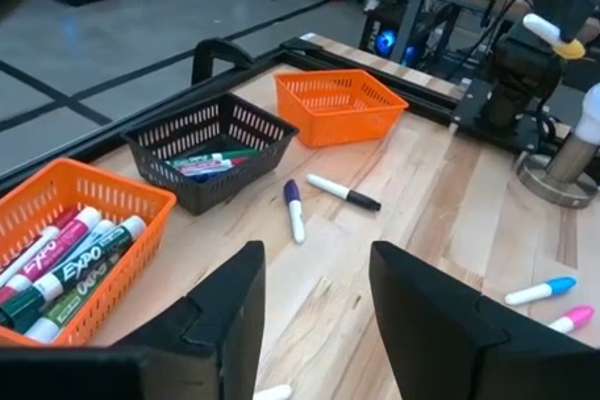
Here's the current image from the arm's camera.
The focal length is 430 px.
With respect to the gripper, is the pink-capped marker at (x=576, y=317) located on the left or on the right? The pink-capped marker at (x=576, y=317)? right.
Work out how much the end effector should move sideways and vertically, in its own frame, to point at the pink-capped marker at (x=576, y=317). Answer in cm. Move 25.4 cm right and 18.3 cm down.
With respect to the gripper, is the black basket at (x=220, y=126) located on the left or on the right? The black basket at (x=220, y=126)? left.
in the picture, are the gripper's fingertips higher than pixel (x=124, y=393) Yes.
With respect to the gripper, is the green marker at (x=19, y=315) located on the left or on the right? The green marker at (x=19, y=315)? left.
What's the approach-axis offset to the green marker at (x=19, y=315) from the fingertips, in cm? Approx. 13.5 cm.
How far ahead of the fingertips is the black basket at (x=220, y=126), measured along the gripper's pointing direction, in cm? 42.2 cm more.
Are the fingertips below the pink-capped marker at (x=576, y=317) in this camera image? No.
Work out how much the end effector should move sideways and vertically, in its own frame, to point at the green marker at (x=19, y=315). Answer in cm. You'd move 18.4 cm left and 11.7 cm down.
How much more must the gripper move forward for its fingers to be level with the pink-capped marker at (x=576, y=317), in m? 0.223 m in the pointing direction.
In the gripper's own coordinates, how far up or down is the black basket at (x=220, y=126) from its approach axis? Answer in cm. Move the gripper 5.1 cm down.
